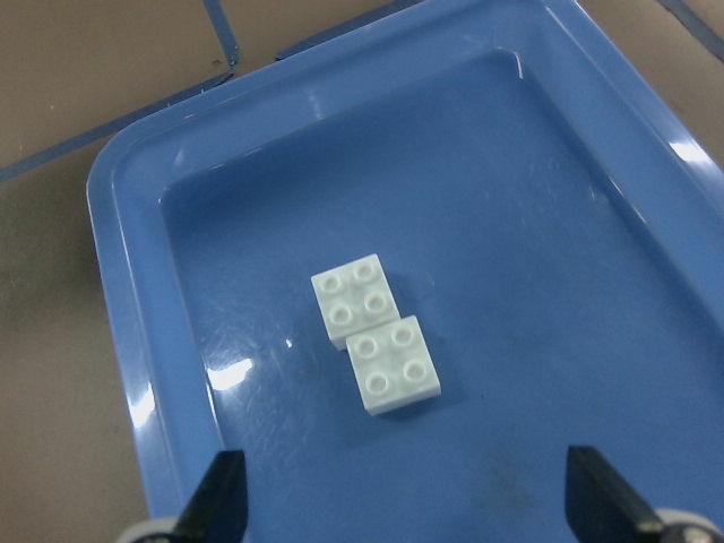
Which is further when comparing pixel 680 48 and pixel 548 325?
pixel 680 48

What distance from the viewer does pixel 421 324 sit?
0.241m

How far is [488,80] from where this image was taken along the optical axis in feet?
0.952

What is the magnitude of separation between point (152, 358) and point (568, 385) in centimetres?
17.8

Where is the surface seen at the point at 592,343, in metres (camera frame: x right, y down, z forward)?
(0.096, 0.033, 0.225)

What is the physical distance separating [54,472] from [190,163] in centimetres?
16.7

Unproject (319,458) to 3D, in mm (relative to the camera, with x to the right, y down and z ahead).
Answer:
(-21, 82, 224)

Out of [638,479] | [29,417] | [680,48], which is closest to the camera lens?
[638,479]

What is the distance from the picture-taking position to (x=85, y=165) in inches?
12.33

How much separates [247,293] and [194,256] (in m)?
0.039

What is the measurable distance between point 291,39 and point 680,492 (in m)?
0.314

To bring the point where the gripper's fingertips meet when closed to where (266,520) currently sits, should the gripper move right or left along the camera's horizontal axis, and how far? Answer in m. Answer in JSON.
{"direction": "left", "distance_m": 0.053}

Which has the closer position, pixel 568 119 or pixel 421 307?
pixel 421 307

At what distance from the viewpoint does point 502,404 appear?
221 mm

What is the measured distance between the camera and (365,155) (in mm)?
283

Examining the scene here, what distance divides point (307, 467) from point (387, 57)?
0.211m

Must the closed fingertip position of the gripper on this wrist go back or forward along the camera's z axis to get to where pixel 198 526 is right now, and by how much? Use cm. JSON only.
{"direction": "back", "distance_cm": 5.0}

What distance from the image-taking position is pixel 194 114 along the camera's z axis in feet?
0.898

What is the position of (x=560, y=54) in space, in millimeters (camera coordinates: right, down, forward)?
(99, -110, 270)

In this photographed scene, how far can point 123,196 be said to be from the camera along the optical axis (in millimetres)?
267

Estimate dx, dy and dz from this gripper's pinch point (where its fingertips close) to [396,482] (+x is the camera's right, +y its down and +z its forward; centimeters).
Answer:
(0.1, 2.8, 5.5)

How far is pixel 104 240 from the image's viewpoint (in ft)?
0.820

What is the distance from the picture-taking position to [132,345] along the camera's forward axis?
0.227 metres

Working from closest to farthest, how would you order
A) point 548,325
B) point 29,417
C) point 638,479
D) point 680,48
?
point 638,479 → point 548,325 → point 29,417 → point 680,48

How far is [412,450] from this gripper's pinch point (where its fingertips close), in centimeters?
6.2

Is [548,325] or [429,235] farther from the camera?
[429,235]

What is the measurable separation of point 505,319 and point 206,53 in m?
0.253
